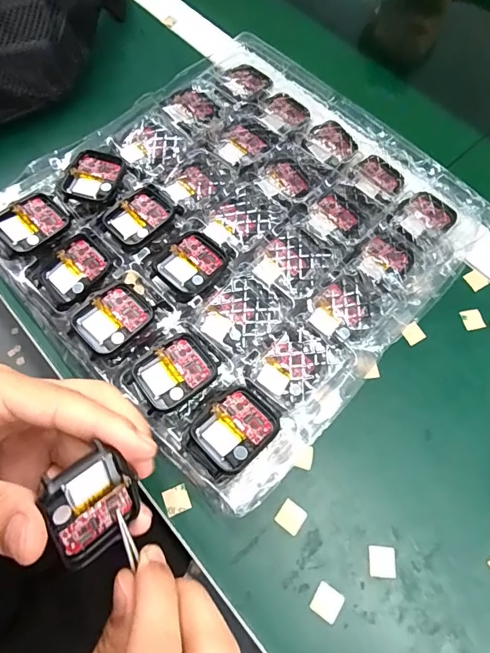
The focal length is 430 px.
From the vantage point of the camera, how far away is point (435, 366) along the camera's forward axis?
321 millimetres

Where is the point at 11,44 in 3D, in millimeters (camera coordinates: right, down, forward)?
(-194, -236, 328)

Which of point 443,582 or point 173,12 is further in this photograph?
point 173,12

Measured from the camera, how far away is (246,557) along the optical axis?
276mm

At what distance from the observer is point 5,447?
8.57 inches

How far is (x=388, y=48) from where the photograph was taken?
1.015 metres

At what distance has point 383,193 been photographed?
326mm

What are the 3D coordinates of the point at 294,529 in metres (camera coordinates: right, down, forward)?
(0.031, 0.125, 0.281)

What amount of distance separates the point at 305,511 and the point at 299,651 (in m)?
0.069

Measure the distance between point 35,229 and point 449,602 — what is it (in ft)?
1.146

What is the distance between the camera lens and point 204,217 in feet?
0.980

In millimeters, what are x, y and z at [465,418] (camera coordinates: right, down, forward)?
(155, 62, 310)

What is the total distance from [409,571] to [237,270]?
0.212 metres

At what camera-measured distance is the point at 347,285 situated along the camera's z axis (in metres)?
0.285

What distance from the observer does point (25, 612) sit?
15.11 inches

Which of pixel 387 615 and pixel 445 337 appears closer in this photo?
pixel 387 615

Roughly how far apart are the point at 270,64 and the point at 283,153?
10.6 centimetres

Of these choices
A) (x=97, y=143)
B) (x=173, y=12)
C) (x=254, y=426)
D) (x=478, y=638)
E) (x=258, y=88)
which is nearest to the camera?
(x=254, y=426)

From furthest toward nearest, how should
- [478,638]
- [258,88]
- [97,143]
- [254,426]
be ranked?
[258,88]
[97,143]
[478,638]
[254,426]

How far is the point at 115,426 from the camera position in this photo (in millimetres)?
188

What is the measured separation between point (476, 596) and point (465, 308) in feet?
0.621

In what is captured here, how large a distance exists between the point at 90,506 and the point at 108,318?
0.112 meters
